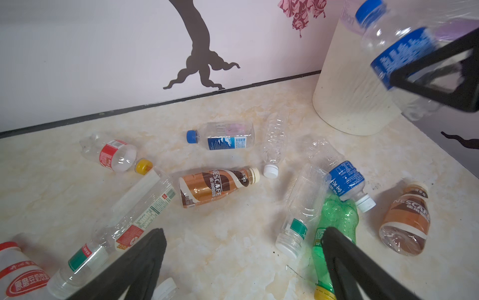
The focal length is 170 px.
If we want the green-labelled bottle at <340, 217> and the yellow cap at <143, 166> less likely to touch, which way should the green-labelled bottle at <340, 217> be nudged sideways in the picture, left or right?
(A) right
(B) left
(A) right
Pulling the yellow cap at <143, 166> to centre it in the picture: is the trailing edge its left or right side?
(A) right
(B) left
(B) left
